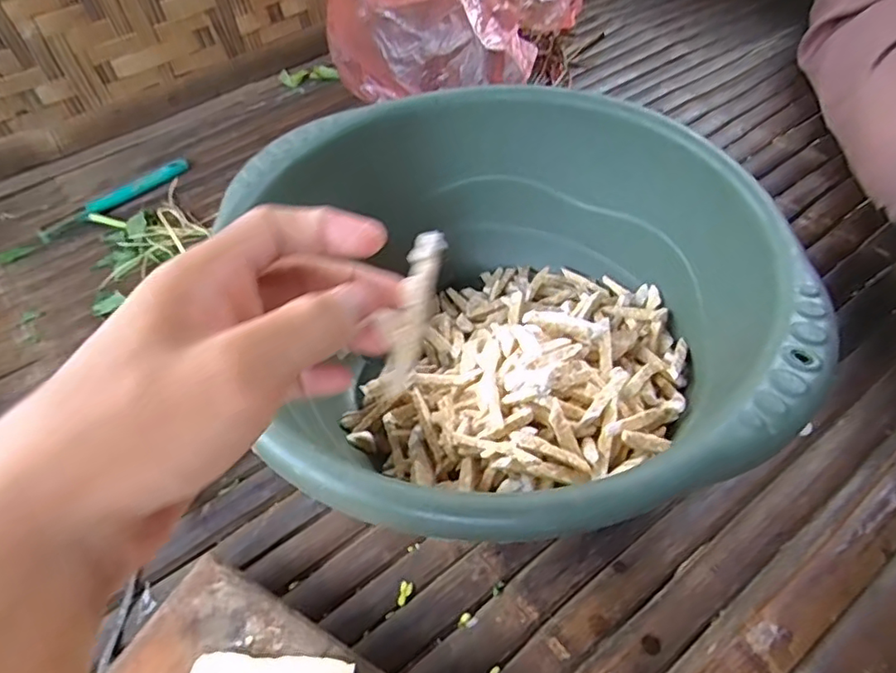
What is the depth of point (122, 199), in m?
0.650
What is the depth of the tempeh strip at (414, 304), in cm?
22.4
